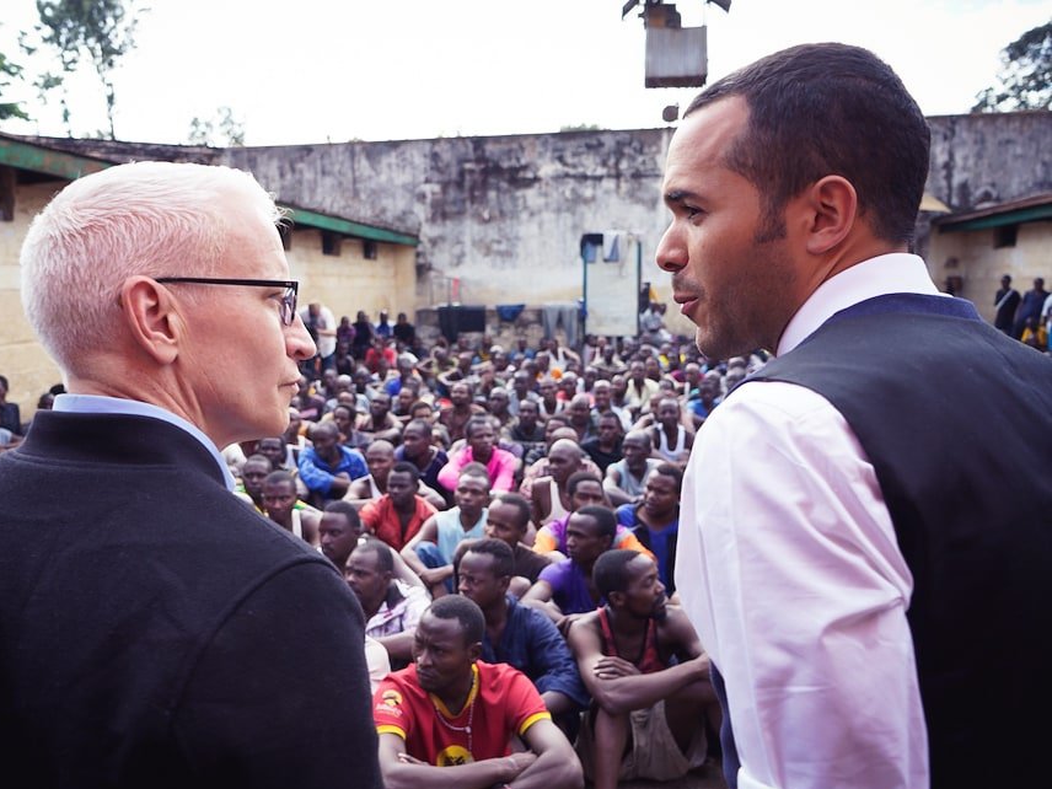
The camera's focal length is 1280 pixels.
- lens-to-eyeglasses distance: 116 centimetres.
- point x=240, y=690 distance to camera: 110 centimetres.
- depth reading for point x=161, y=268: 115 centimetres.
- depth to point x=1044, y=425: 114 centimetres.
- point x=44, y=626 camera distance: 111 centimetres.
- point x=44, y=626 / the eyeglasses at x=251, y=283 distance: 35 centimetres.
- point x=240, y=690 / point x=1044, y=425 distance: 75 centimetres.
